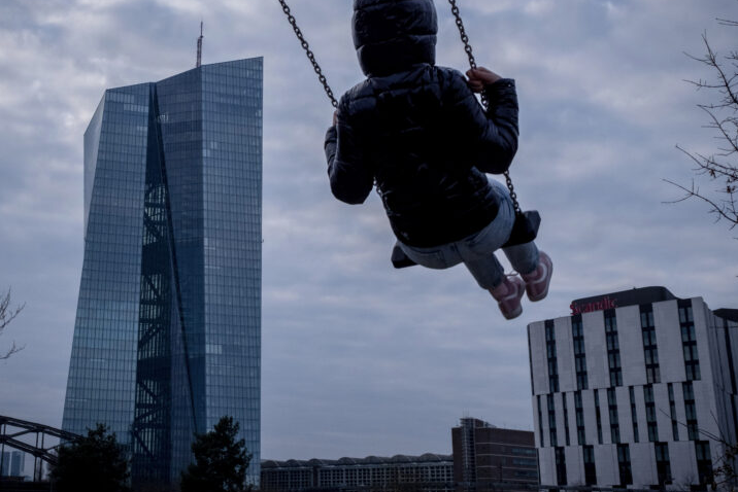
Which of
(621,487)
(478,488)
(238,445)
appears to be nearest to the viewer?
(238,445)

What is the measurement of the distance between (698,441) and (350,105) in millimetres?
78203

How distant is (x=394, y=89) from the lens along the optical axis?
4750 millimetres

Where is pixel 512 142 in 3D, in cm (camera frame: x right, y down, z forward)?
(85, -61, 481)

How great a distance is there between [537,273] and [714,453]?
236 ft

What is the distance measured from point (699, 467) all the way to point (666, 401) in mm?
6972

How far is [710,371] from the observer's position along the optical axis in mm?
75397

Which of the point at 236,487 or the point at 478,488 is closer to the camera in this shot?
the point at 236,487

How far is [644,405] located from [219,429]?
1822 inches

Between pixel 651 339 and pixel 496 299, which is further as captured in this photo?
pixel 651 339

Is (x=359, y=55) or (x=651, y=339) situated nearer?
(x=359, y=55)

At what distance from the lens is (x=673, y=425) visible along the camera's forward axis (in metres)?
74.4

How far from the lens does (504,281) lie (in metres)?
5.70

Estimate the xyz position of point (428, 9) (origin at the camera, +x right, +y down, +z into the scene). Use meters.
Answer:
(0.35, -1.41, 4.84)

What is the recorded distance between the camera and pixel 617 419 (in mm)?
81025

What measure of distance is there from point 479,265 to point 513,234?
30cm

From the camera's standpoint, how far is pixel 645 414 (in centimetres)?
7909

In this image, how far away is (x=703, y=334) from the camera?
252 feet

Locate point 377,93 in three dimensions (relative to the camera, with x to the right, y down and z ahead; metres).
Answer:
(0.05, -0.91, 4.79)

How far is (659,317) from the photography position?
80.0m

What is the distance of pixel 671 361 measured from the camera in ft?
257

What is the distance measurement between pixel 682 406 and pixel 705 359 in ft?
15.7

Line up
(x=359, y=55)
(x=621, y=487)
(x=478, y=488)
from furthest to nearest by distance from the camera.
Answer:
(x=621, y=487) > (x=478, y=488) > (x=359, y=55)
